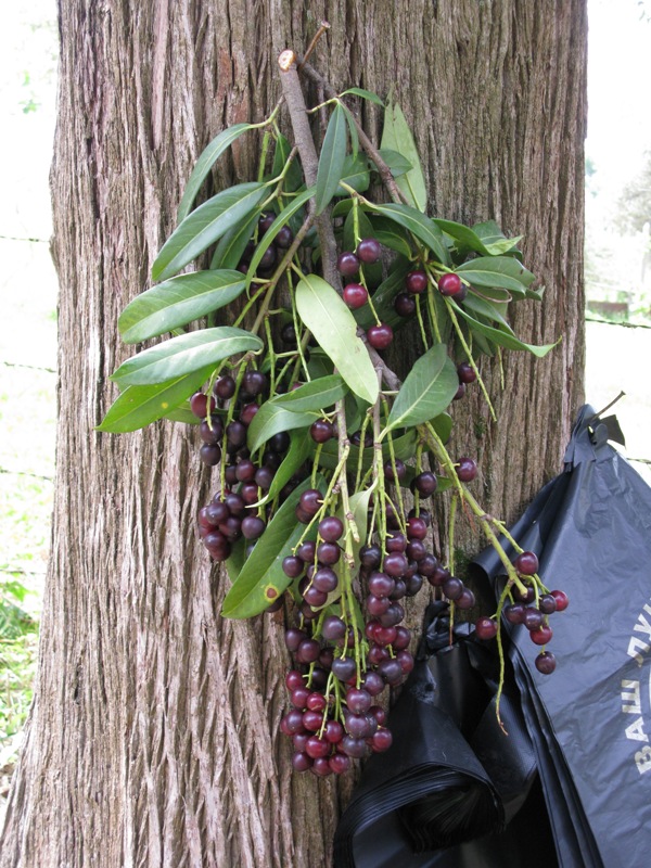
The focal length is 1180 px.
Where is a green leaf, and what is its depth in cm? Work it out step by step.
Pixel: (184, 355)
Endpoints: (110, 378), (258, 337)
Apparent span = sqrt((258 - 110)^2 + (378 - 337)^2) = 154 px
Real span ≈ 9.6 cm
Distance = focal length * real span / apparent span = 1180 * 9.6 / 154 = 73.6 cm
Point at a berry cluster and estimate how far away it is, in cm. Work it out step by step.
Pixel: (355, 647)
Endpoints: (318, 775), (398, 460)
Apparent span = sqrt((398 - 318)^2 + (775 - 460)^2) = 325 px
Real span ≈ 21.0 cm
Distance = focal length * real span / apparent span = 1180 * 21.0 / 325 = 76.2 cm
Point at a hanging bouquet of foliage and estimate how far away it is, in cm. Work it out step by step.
Pixel: (328, 399)
Endpoints: (290, 52), (366, 747)
Apparent span = sqrt((366 - 290)^2 + (747 - 52)^2) = 699 px
Real span ≈ 46.3 cm
Distance = focal length * real span / apparent span = 1180 * 46.3 / 699 = 78.2 cm
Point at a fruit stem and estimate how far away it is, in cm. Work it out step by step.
Pixel: (470, 356)
Endpoints: (446, 297), (496, 421)
Apparent span = sqrt((496 - 446)^2 + (421 - 297)^2) = 134 px
Real span ≈ 9.0 cm
Distance = focal length * real span / apparent span = 1180 * 9.0 / 134 = 79.3 cm
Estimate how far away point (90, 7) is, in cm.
88.1
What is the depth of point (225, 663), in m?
0.86
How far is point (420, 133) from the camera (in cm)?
87.8
